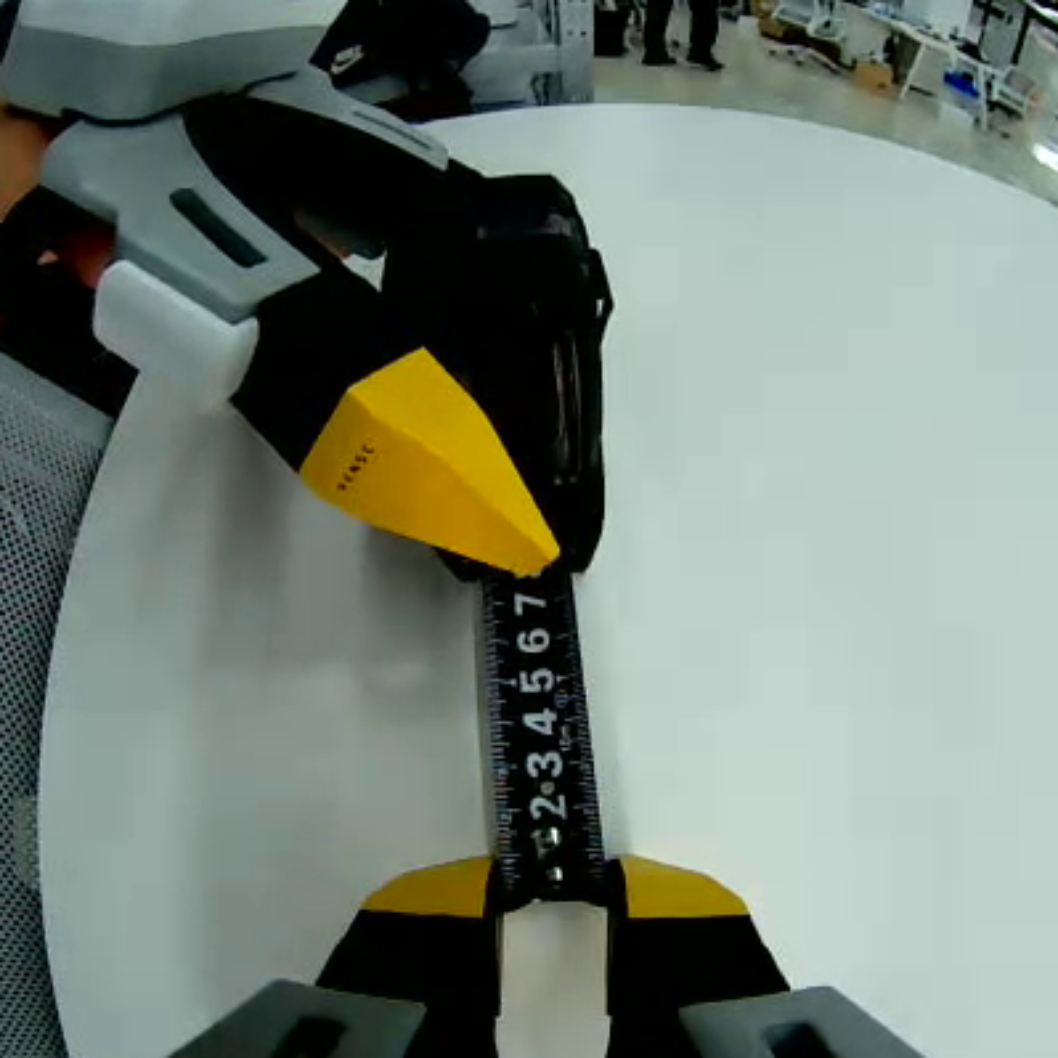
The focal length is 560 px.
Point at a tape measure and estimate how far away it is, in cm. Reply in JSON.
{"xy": [547, 833], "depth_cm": 10.5}
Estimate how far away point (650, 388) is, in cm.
17.5
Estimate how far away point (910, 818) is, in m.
0.120
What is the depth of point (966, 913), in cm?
10.7
